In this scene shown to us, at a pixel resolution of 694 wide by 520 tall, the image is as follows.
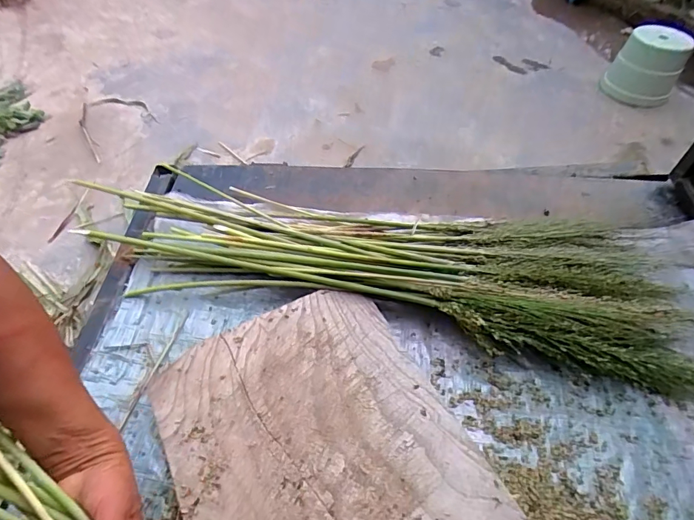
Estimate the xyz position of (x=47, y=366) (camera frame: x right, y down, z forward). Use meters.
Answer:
(-0.254, 0.091, 0.360)

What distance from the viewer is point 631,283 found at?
0.590 meters

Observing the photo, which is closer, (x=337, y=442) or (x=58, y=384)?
(x=58, y=384)

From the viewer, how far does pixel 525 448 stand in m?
0.525

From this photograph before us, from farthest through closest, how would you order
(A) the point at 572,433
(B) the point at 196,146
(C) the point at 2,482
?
(B) the point at 196,146 > (A) the point at 572,433 > (C) the point at 2,482

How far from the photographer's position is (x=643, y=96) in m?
2.304

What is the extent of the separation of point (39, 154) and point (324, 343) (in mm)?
1666

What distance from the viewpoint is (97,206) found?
144.9 centimetres

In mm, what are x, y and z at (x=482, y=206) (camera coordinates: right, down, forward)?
(240, -95, 766)

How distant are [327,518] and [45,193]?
5.018ft

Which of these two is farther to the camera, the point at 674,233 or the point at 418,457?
the point at 674,233

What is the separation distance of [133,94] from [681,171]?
196.2 cm

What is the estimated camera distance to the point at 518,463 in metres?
0.512

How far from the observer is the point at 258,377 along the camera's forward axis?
524 mm

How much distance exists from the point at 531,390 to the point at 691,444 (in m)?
0.192

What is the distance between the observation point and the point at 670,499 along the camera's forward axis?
49.5cm

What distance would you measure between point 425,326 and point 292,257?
217mm

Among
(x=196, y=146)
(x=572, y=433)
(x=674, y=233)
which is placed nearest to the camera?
(x=572, y=433)

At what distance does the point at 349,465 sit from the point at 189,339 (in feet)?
0.925

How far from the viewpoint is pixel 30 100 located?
1.833m

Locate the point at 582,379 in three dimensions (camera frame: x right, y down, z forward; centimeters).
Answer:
(31.8, 16.2, 58.7)

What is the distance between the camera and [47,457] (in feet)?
1.175
